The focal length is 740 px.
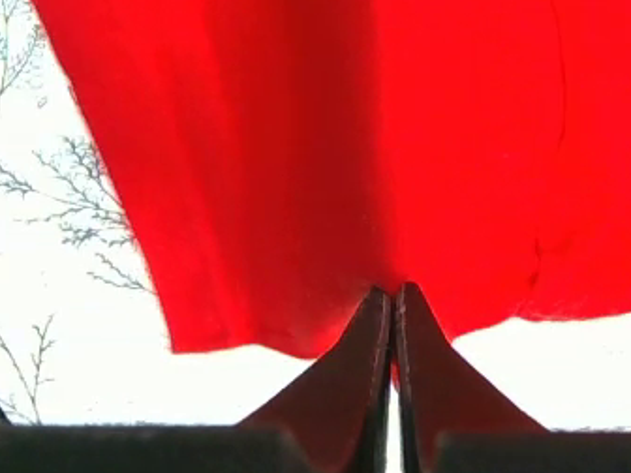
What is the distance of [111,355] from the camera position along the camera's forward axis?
0.24 meters

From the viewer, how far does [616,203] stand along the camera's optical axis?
202 mm

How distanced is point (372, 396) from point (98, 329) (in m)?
0.16

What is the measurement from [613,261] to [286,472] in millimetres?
195

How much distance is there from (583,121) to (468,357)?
90 mm

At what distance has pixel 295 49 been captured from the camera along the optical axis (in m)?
0.18

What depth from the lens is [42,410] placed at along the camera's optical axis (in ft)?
0.81

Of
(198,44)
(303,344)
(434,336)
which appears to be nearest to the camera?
(434,336)

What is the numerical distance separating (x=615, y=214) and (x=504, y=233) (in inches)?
1.29

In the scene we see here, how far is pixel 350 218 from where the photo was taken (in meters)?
0.20

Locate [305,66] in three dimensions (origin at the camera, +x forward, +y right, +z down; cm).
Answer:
(18.1, -0.2, -4.2)

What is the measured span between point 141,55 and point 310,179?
5.1 cm

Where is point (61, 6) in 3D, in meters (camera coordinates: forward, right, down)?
(0.175, -0.058, -0.053)

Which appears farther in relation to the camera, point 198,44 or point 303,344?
point 303,344

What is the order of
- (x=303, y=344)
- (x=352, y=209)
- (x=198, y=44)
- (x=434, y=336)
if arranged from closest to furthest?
1. (x=434, y=336)
2. (x=198, y=44)
3. (x=352, y=209)
4. (x=303, y=344)

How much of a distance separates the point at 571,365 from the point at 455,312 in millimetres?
55

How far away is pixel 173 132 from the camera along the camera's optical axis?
0.19 m

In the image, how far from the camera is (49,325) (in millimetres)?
229

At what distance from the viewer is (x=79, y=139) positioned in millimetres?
196

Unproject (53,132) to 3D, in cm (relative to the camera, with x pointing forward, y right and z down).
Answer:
(19.4, -6.6, -2.7)

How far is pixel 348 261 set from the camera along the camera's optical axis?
20.5cm

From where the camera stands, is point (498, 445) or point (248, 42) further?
point (248, 42)

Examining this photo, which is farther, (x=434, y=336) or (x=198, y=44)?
(x=198, y=44)
